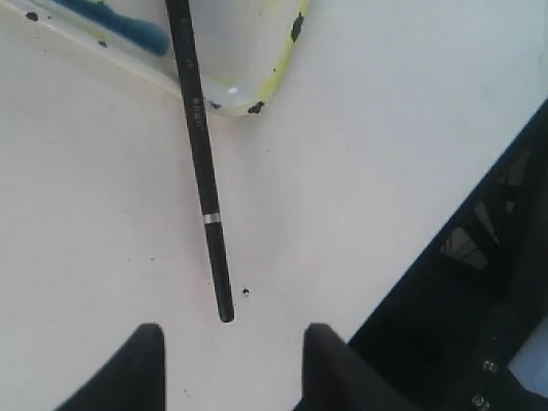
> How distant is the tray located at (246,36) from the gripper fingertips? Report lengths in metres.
approximately 0.220 m
